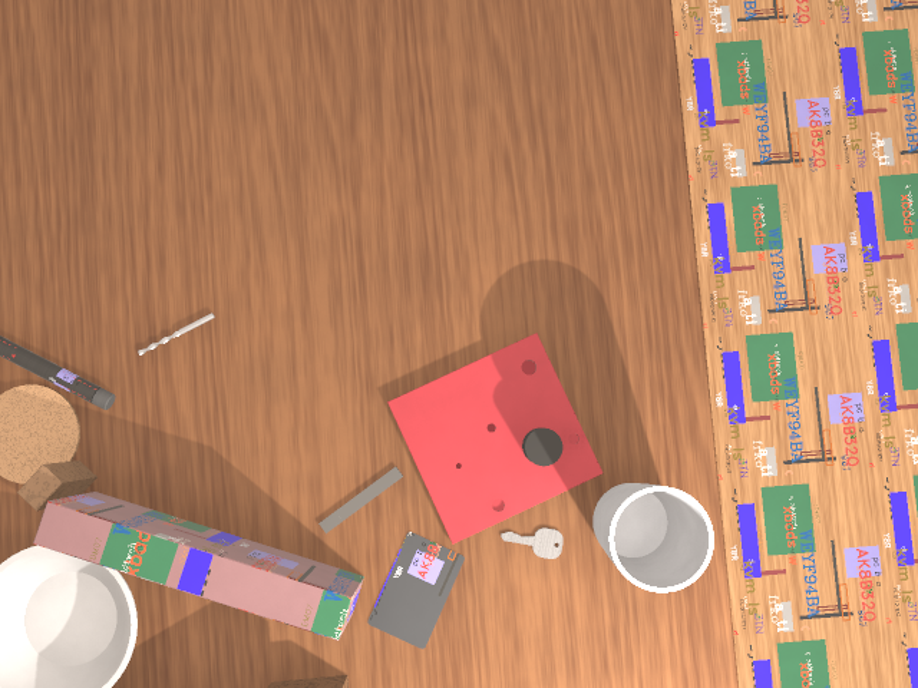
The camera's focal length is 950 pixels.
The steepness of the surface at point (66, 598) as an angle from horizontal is 0°.
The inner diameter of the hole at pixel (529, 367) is 13 millimetres.
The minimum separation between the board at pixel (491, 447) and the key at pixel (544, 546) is 10 millimetres.
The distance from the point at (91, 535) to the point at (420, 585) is 271 millimetres.
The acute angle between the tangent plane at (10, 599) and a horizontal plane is 50°.
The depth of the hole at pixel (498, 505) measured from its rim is 4 millimetres.
